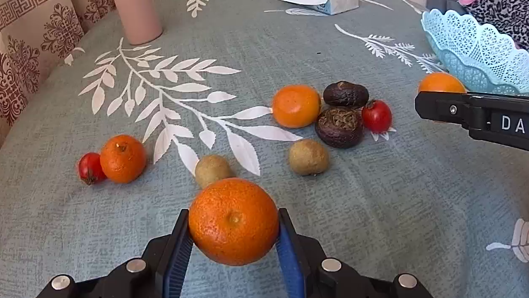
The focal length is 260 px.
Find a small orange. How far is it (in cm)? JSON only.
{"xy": [122, 155], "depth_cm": 18.7}
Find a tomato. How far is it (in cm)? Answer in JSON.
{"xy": [375, 113], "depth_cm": 19.3}
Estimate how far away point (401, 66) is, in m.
0.269
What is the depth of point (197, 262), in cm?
14.9
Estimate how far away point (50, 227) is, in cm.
16.7
